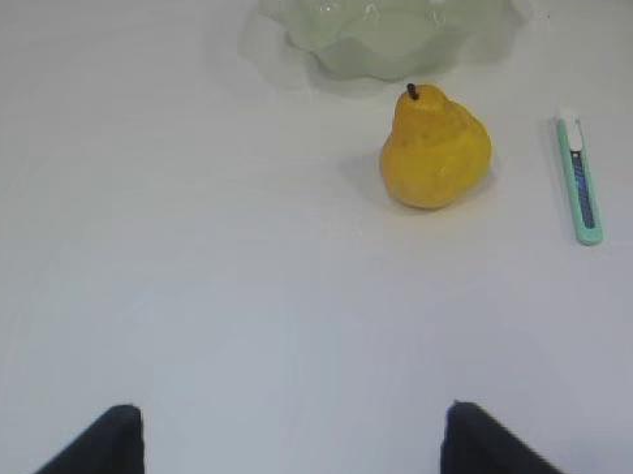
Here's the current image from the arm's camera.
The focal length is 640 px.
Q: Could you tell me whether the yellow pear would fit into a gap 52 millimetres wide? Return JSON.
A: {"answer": false}
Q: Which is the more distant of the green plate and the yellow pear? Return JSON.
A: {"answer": "green plate"}
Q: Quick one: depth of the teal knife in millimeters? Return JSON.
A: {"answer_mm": 450}
